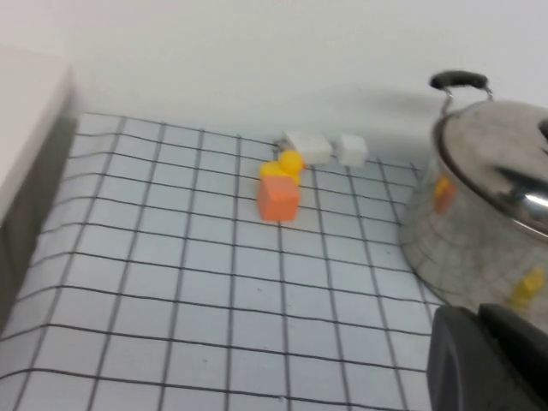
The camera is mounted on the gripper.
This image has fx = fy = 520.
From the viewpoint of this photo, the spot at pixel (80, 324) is 42.2 centimetres away.
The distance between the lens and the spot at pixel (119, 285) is 46.0 centimetres.
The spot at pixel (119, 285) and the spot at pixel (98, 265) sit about 3.1 centimetres from each other.
